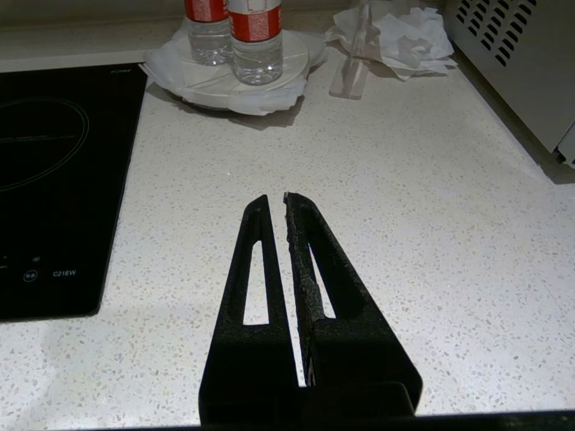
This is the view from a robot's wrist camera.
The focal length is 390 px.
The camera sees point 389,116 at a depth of 510 mm.
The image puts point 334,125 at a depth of 494 mm.
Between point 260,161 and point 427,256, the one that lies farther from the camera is point 260,161.
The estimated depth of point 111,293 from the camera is 329 mm.
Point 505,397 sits 293 mm from the camera.
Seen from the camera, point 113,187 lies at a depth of 409 mm.
